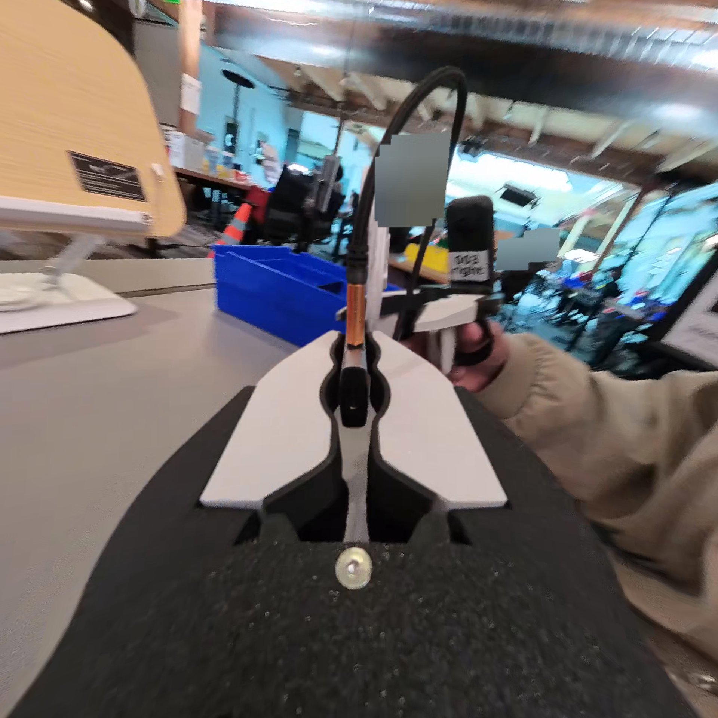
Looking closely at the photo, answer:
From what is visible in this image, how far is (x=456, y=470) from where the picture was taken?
2.71 inches

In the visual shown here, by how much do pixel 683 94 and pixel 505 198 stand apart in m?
2.172

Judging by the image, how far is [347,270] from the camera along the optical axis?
0.323 feet

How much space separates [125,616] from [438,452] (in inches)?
2.52

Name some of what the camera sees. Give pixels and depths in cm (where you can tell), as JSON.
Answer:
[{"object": "thin grey hub", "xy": [355, 320], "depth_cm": 10.6}, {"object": "grey table", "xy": [97, 388], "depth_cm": 28.0}, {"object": "blue bin", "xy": [272, 287], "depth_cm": 44.1}, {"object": "black cable", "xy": [427, 89]}]

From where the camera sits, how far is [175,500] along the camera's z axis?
0.206 ft

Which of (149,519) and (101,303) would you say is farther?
(101,303)

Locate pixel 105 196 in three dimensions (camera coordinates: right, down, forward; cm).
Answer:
(-28.8, -18.5, 34.2)

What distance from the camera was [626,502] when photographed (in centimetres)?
31.7

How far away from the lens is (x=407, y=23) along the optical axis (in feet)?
9.989

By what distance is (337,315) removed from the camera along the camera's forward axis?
0.228 meters

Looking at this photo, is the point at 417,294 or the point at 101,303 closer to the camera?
the point at 417,294

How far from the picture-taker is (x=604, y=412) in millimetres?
318

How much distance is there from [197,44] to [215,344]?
21.544 ft

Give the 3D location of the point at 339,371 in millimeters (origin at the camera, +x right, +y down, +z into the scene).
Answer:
(-8, 5, 122)

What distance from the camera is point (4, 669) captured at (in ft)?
0.418

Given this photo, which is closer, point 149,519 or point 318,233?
point 149,519

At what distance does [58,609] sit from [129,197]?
0.409 meters
